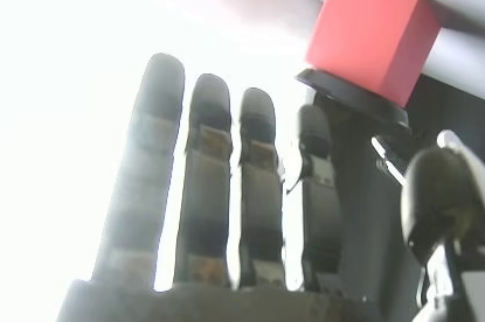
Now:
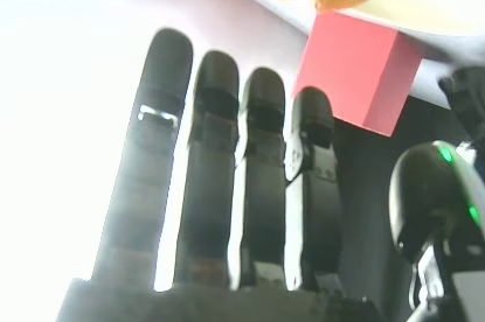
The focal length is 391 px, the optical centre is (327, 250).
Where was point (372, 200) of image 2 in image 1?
[376, 178]
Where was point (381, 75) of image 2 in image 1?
[400, 39]
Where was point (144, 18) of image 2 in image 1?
out of view
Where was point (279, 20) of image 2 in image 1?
out of view
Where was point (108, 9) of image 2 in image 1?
out of view
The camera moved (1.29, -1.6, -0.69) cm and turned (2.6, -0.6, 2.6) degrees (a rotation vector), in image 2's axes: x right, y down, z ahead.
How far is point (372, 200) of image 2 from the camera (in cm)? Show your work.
Same point in image 1: (376, 178)
Lens distortion: small
Without the rotation = (376, 178) rotated by (-2.6, 0.6, -2.6) degrees = (377, 194)
Disparity in y = 194 - 200 = -6 px, too small to triangulate
Depth by eye ≈ 118.5 cm
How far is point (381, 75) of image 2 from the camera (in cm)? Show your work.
Same point in image 1: (400, 39)
Lens distortion: small
Without the rotation = (400, 39) rotated by (-2.6, 0.6, -2.6) degrees = (393, 58)
Disparity in y = 58 - 75 = -17 px
Pixels from centre = 58 - 250 = -192 px
Depth = (focal length * move down - pixels from centre * move ahead) / disparity = (391 * (-1.6) - (-192) * (-0.69)) / (-17) = (-625.6 - 132.48) / (-17) = -758.08 / (-17) = 44.6 cm
